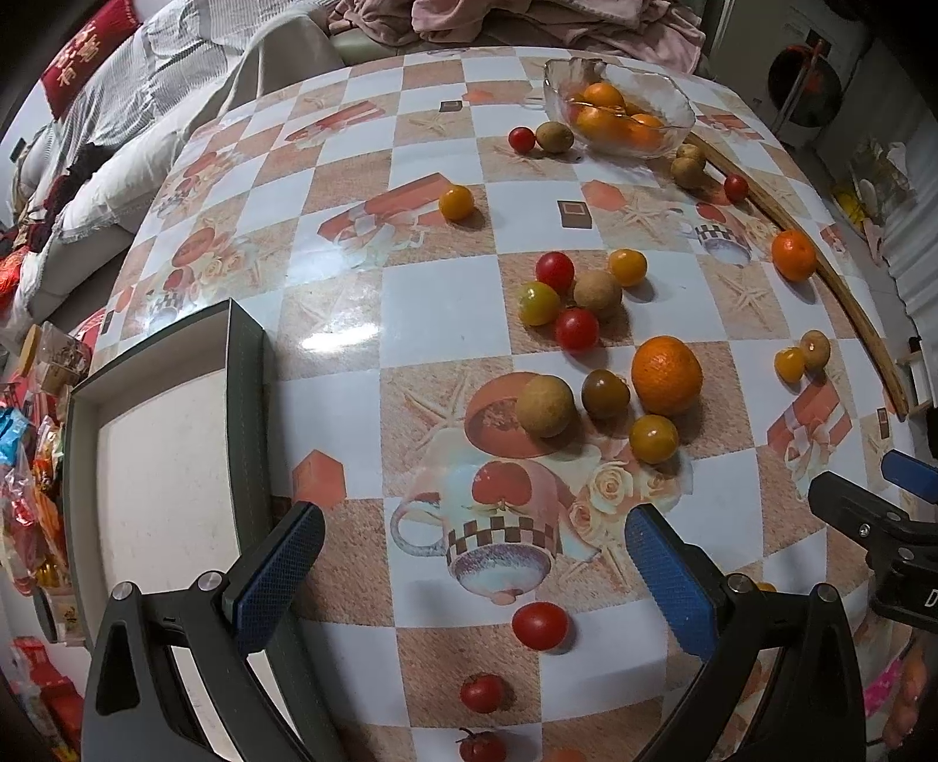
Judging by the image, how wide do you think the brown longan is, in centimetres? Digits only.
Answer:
2.6
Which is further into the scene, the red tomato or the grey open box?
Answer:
grey open box
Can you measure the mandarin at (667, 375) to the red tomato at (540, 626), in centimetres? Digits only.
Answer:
11.9
